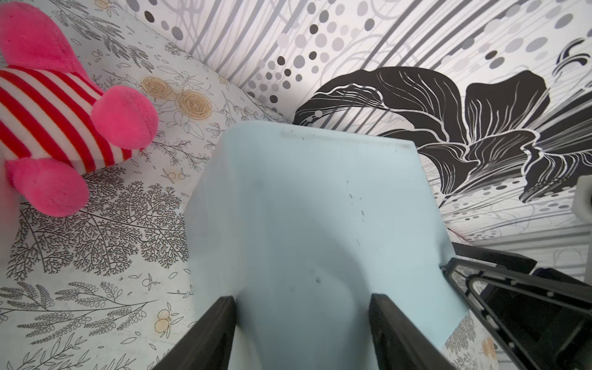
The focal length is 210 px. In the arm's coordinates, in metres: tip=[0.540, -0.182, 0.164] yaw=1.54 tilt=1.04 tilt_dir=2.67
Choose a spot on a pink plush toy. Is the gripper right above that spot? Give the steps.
Pink plush toy: pixel (72, 129)
Going straight down, the gripper lands at: (299, 304)
Error right in the picture: about -0.120 m
Error up in the picture: about 0.097 m
Picture right, in the arm's axes = (cos(yaw), sin(yaw)) = (cos(1.54), sin(1.54)) = (0.031, 1.000)
Picture up, in the arm's axes = (-sin(yaw), cos(yaw)) = (-1.000, 0.031)
Move = error right * picture right + error up * picture up = -0.120 * (0.031, 1.000) + 0.097 * (-1.000, 0.031) = (-0.101, -0.117) m
Target = tip + move = (0.540, -0.182) + (-0.101, -0.117) = (0.439, -0.299) m
Length of the move = sqrt((-0.101)^2 + (-0.117)^2) = 0.155 m
Lined up (within 0.02 m)? 0.155 >= 0.02, so no
